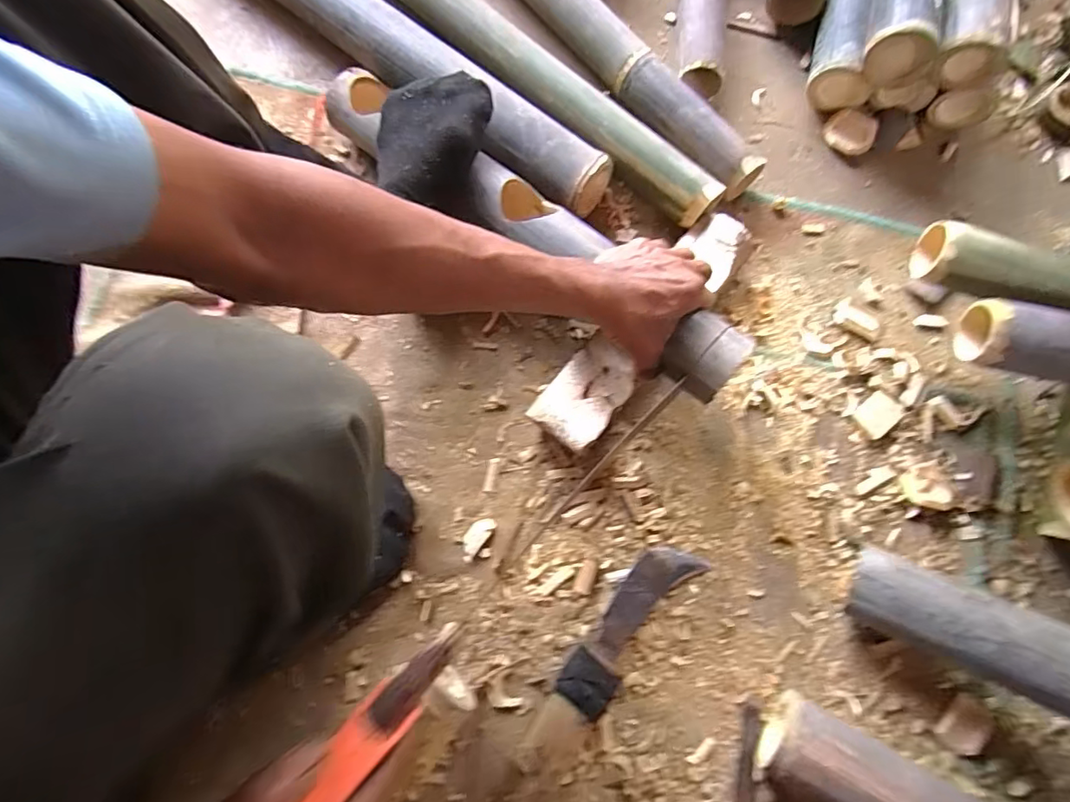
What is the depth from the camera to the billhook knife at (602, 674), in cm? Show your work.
Edge pixels: (681, 552), (522, 773)
True size parallel to the image plane ≈ 26.0 cm
Apparent size = √((681 - 522)² + (773 - 552)²) = 272 px
Focal length ≈ 550 px
Distance from the camera = focal length × true size / apparent size = 550 × 26.0 / 272 = 52.6 cm
